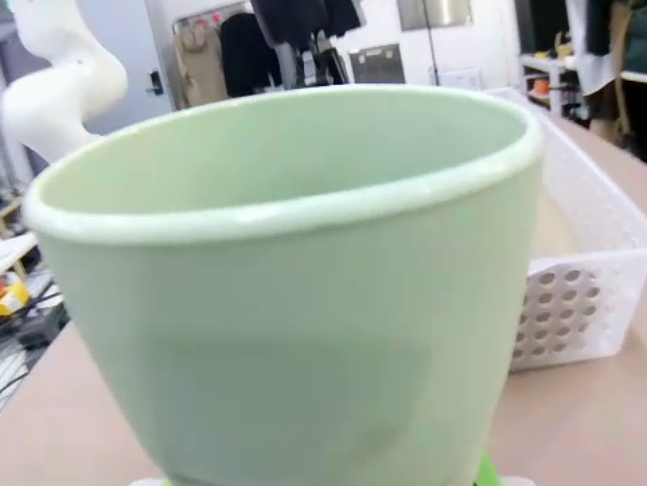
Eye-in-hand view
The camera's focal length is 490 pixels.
> What's the spatial distance between the spot at (12, 69) and the spot at (66, 465), in centimeters? Number only.
491.9
> Less than 30 cm from the camera: is that where the spot at (537, 354) is?
yes
> Of the spot at (12, 69) and the spot at (93, 466), which one is farther from the camera?
spot at (12, 69)
> Give me the range from the camera to the spot at (66, 465). (in centimeters) Number only.
23.1
> what depth is the spot at (370, 214) at
(in centimeters) Number only.
4.7
> Which has more distance from the camera: the spot at (607, 16) or the spot at (102, 55)?
spot at (607, 16)
> I'm wondering how far the spot at (102, 55) is from the spot at (607, 16). (in centimeters) Number only.
166.3
